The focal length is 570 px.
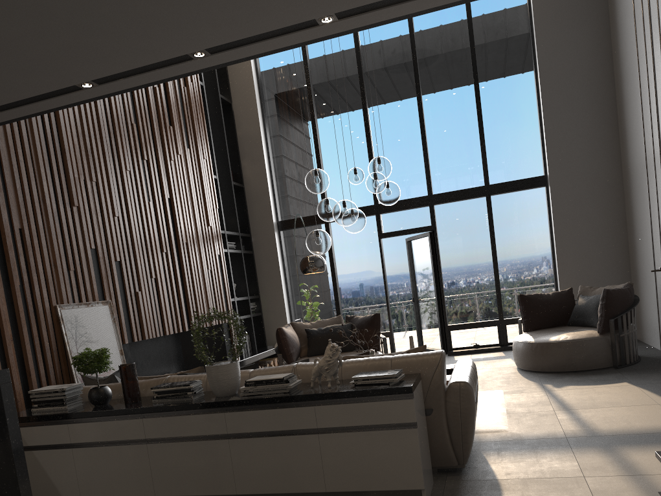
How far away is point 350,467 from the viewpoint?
3089 mm

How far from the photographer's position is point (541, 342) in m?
6.40

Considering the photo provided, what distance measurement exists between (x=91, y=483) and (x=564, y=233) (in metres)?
7.12

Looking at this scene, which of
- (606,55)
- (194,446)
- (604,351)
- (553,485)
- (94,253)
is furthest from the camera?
(606,55)

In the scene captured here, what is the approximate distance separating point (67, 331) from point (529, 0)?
25.3 feet

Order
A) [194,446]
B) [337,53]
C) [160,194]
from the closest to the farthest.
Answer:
1. [194,446]
2. [160,194]
3. [337,53]

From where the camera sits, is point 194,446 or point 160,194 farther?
point 160,194

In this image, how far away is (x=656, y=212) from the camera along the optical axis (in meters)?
6.69

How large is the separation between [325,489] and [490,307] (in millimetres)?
6260

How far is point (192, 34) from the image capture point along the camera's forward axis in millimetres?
3087

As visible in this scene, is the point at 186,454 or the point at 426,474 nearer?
the point at 426,474

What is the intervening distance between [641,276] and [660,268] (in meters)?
5.43

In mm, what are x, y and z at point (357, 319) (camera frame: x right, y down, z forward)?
(371, 972, 7676)

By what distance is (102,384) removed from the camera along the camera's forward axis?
4115 mm

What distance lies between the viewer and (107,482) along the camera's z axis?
3.52m

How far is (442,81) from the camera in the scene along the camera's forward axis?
9.17 m

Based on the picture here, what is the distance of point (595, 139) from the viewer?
8301 mm

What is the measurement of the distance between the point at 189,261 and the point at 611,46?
6.41 m

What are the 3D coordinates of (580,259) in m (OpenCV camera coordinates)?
(3.61, 0.17, 8.27)

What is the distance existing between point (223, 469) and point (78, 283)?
2712mm

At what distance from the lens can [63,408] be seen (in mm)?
3781

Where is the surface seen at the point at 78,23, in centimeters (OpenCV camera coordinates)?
(-117, -102, 282)

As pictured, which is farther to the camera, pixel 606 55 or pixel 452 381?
pixel 606 55
